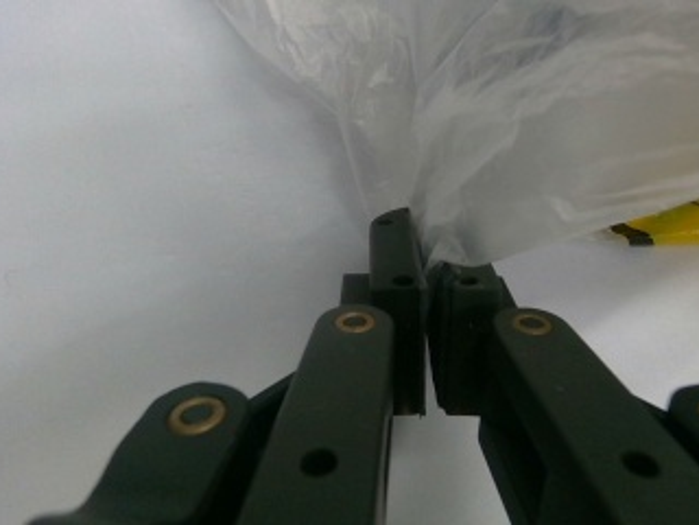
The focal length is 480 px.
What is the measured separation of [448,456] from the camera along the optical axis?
10.5 cm

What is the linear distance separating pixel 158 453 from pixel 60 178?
8.3 centimetres

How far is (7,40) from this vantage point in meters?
0.12

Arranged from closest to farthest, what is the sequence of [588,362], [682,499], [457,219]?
[682,499] → [588,362] → [457,219]

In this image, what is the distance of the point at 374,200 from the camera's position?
0.360 feet

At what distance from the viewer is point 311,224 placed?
122mm

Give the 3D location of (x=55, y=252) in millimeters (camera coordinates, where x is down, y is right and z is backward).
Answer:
(-2, -63, -106)

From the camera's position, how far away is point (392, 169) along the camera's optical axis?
0.11m

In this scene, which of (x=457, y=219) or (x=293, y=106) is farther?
(x=293, y=106)

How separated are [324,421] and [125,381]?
0.07m

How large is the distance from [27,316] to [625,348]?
5.53 inches

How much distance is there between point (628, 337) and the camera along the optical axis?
0.388ft

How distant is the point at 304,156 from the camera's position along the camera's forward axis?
0.416 ft

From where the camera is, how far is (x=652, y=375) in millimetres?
116

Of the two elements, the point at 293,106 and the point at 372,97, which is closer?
the point at 372,97

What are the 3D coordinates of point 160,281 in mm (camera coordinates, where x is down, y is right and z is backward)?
(4, -42, -110)

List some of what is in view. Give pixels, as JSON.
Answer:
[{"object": "clear plastic bag", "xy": [597, 108]}]

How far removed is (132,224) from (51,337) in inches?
1.14
